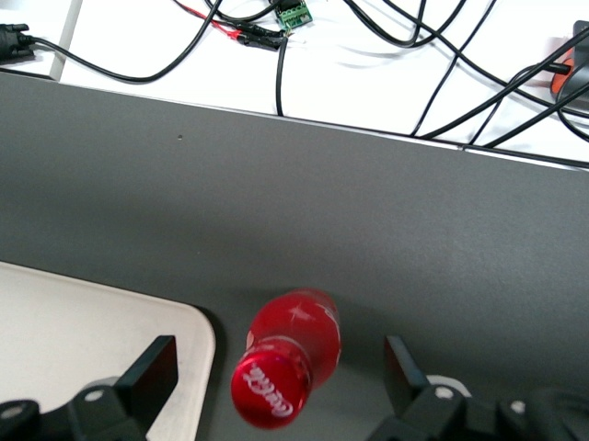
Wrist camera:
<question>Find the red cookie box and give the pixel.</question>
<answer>Not in the image.</answer>
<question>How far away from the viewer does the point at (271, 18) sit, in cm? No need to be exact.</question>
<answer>34</answer>
